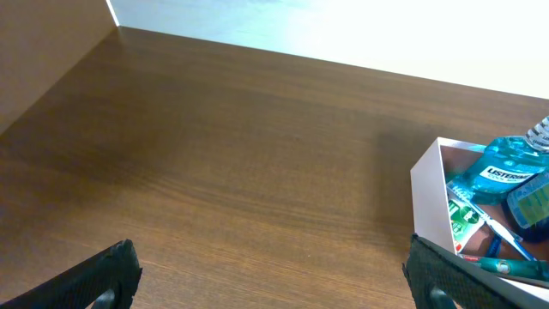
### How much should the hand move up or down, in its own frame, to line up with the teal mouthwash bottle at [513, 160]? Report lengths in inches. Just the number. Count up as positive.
-3.4

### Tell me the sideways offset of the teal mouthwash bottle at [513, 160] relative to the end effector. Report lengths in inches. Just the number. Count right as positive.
11.9

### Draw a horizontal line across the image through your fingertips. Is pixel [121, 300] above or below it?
below

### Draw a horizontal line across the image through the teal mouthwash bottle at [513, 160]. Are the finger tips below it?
yes

